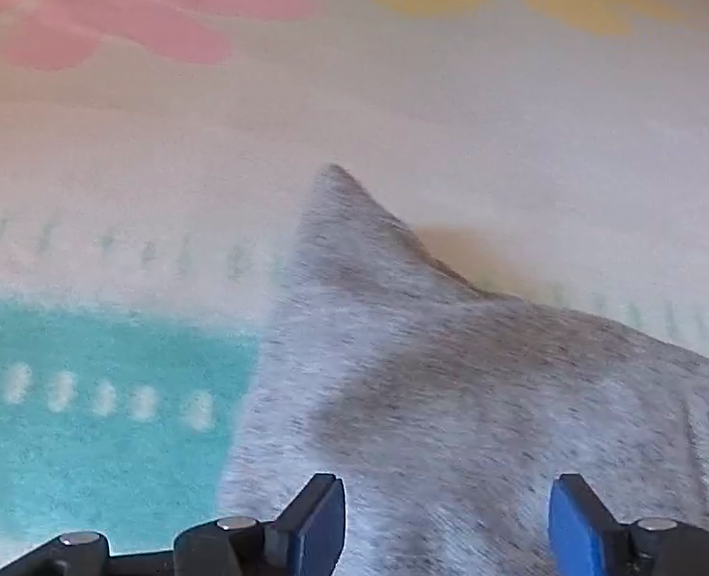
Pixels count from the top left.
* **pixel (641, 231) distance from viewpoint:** 38.5 cm
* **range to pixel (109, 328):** 27.8 cm
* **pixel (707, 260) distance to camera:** 38.0 cm
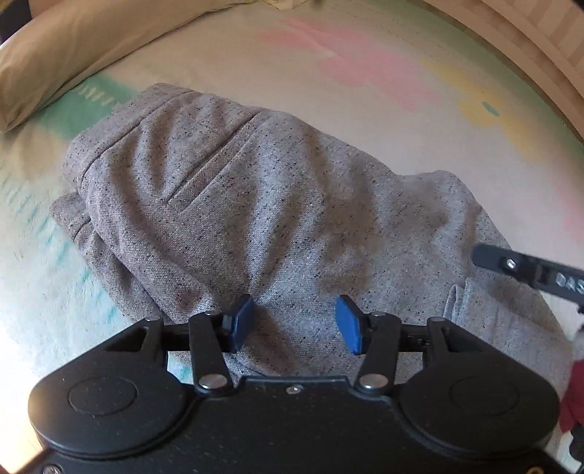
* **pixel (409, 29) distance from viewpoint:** 50.8 cm
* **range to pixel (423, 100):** 34.8 cm
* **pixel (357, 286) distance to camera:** 16.1 cm
